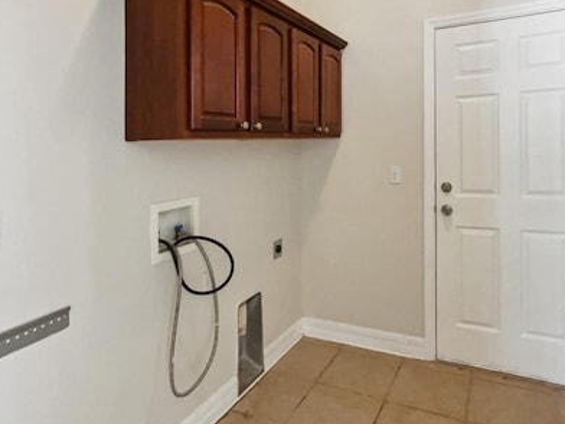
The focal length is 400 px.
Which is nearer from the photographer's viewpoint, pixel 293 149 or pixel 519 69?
pixel 519 69

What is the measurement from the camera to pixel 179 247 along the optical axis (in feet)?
5.95

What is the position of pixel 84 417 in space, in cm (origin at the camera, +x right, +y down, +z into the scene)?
(-68, 71, 146)

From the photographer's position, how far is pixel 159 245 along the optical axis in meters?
1.71

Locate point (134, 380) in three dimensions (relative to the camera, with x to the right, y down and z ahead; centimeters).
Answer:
(-57, 66, 164)

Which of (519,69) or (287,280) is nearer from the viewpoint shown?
(519,69)

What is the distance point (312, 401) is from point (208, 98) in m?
1.64

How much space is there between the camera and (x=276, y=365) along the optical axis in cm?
255

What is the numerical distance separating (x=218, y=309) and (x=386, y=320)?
1181 mm

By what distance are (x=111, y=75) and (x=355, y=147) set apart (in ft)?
5.25

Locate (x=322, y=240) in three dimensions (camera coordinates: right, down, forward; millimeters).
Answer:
(293, 195, 2818)

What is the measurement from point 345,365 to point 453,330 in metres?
0.71

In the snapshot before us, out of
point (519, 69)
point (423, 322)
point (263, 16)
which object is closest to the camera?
point (263, 16)

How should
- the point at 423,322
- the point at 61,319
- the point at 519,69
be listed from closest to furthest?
1. the point at 61,319
2. the point at 519,69
3. the point at 423,322

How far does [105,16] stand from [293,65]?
89 centimetres

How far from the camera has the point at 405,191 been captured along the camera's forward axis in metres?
2.49

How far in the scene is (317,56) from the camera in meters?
2.26

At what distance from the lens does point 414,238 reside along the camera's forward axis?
8.19 feet

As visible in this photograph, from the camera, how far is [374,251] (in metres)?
2.64

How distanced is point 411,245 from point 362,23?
1484 millimetres

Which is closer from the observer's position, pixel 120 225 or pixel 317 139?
pixel 120 225

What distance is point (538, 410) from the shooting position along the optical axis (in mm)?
1970

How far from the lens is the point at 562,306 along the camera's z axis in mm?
2115
